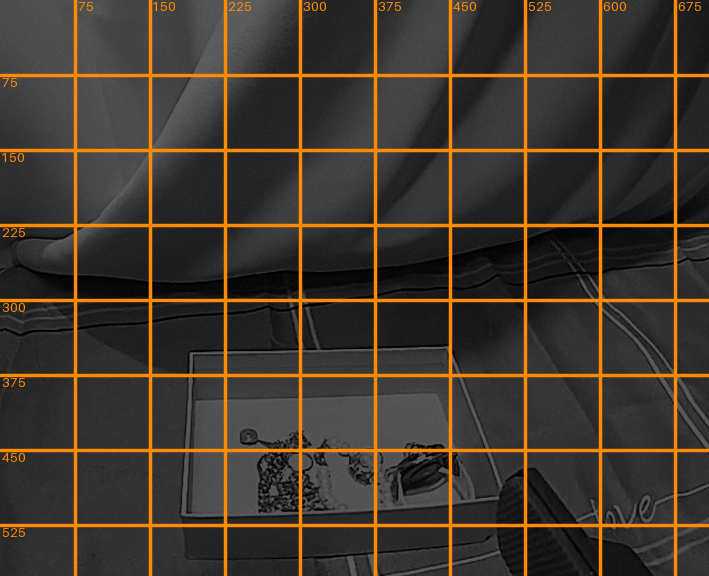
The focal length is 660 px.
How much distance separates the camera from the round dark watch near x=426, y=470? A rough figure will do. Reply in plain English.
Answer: Looks like 44 cm.
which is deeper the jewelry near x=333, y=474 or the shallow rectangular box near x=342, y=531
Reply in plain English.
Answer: The farther one is the jewelry.
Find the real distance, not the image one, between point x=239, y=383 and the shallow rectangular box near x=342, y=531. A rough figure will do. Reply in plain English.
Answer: About 16 cm apart.
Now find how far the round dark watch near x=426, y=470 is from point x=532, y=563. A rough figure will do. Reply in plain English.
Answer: Approximately 35 cm.
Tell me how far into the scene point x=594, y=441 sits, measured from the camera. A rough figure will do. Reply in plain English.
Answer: Around 48 cm.
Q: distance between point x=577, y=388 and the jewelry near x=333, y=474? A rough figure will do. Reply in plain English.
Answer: I'd say 23 cm.
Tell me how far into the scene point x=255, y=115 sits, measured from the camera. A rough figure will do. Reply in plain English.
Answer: Approximately 39 cm.
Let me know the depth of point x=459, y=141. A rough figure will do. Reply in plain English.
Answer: The camera is 51 cm from point x=459, y=141.
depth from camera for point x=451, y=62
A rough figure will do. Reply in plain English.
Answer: I'd estimate 43 cm.
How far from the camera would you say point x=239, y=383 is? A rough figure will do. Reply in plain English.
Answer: Roughly 49 cm from the viewpoint.
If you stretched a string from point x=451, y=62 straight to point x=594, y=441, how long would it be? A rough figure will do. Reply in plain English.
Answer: About 30 cm apart.
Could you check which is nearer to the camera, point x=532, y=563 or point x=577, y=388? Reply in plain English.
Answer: Point x=532, y=563 sits closer.
